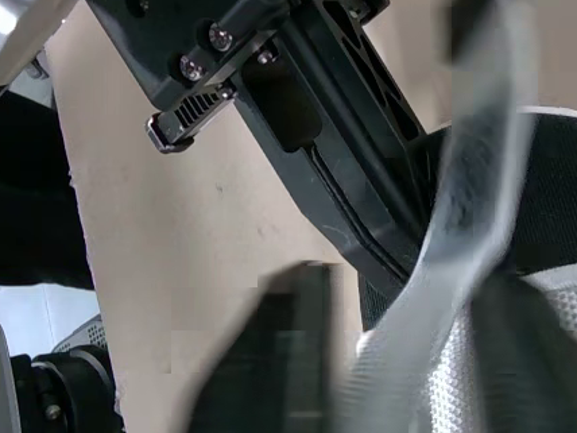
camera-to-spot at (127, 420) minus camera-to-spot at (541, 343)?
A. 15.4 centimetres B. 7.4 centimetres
A
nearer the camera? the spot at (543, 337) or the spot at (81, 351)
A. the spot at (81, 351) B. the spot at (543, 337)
B
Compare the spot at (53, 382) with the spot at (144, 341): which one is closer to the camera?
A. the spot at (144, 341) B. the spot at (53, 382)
A
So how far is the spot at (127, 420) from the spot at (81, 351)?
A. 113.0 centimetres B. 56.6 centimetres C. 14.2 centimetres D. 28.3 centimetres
C
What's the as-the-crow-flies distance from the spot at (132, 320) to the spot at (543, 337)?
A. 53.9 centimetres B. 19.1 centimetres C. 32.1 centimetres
B
